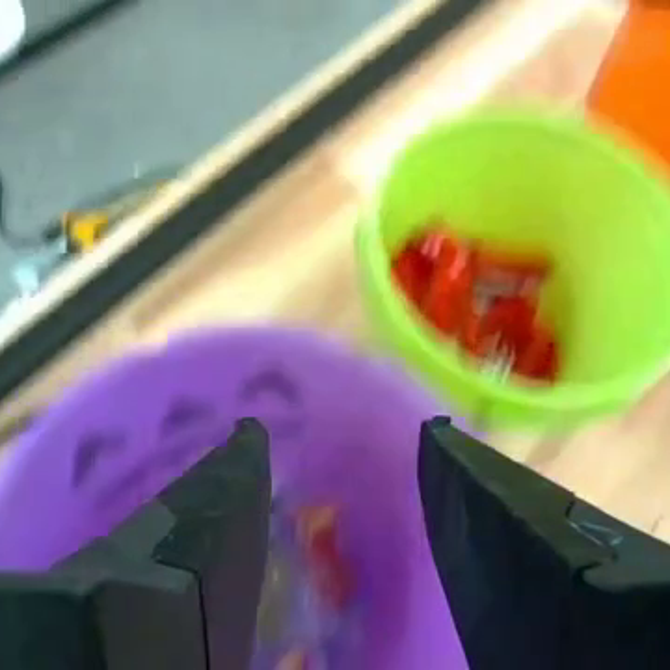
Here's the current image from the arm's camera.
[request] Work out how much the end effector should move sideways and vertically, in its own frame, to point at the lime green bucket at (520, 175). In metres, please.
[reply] Right: 0.108 m, up: 0.030 m
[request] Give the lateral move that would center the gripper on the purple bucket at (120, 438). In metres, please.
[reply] Left: 0.079 m
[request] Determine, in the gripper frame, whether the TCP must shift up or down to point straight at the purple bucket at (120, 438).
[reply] Down
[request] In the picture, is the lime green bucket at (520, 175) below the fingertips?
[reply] No
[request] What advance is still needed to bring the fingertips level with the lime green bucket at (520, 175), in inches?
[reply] ~9.0 in
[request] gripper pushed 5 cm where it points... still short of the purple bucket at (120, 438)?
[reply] Yes
